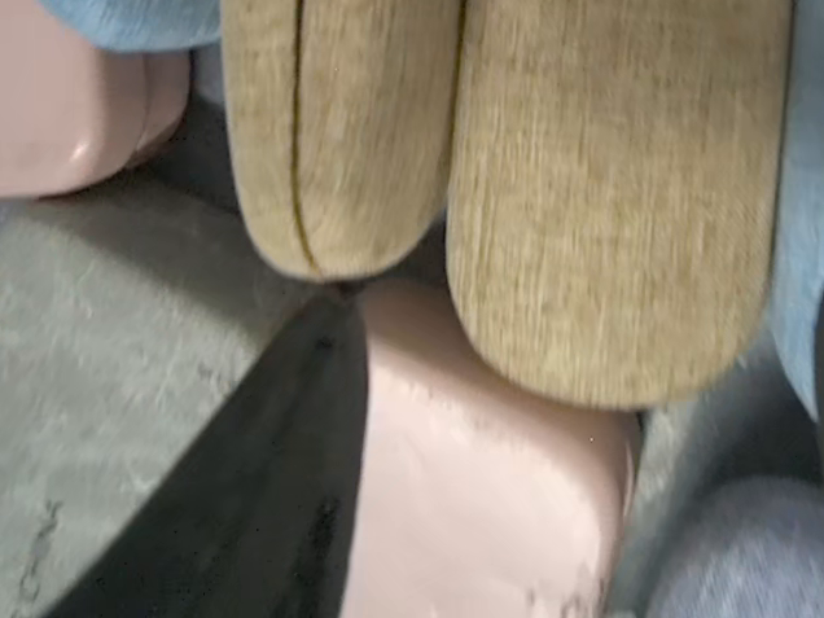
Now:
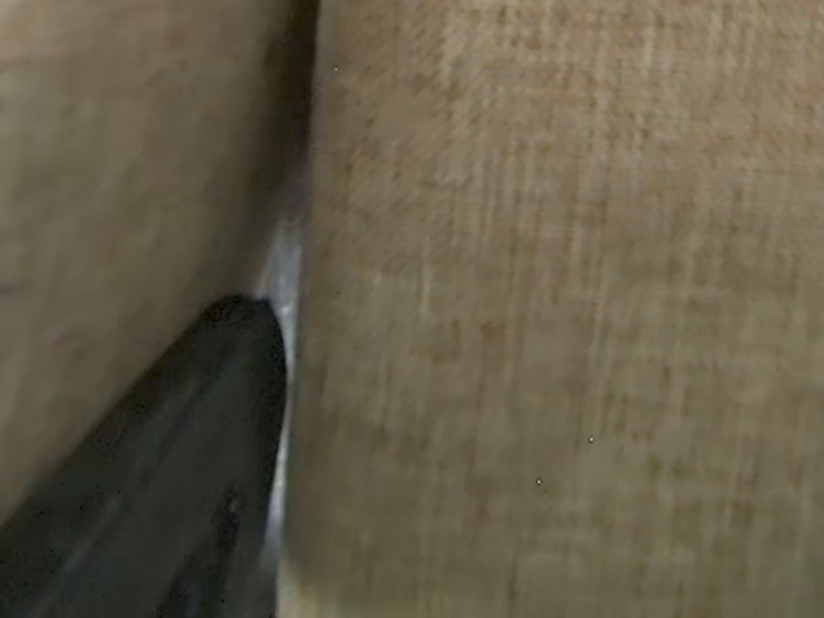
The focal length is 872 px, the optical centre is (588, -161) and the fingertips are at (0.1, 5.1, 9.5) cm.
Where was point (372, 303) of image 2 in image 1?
out of view
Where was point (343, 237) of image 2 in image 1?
out of view
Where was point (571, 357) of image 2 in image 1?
[611, 18]
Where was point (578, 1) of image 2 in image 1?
out of view
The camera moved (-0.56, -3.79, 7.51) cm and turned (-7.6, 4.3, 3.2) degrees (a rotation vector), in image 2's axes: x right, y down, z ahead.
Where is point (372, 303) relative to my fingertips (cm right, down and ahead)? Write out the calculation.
In image 1: out of view, so can't triangulate
Depth ≈ 7.5 cm
Right of the camera ≈ -1.9 cm
Down from the camera ≈ 3.7 cm
Offset = (right, down, depth) − fingertips = (-1.9, 3.7, 7.5) − (0.1, 5.1, 9.5) = (-2.0, -1.4, -2.0) cm
Between the fingers? no
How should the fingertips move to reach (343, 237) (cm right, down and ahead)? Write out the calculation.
In image 1: out of view, so can't triangulate
Depth ≈ 7.7 cm
Right of the camera ≈ -2.2 cm
Down from the camera ≈ 3.3 cm
Offset = (right, down, depth) − fingertips = (-2.2, 3.3, 7.7) − (0.1, 5.1, 9.5) = (-2.3, -1.8, -1.8) cm
Between the fingers? no
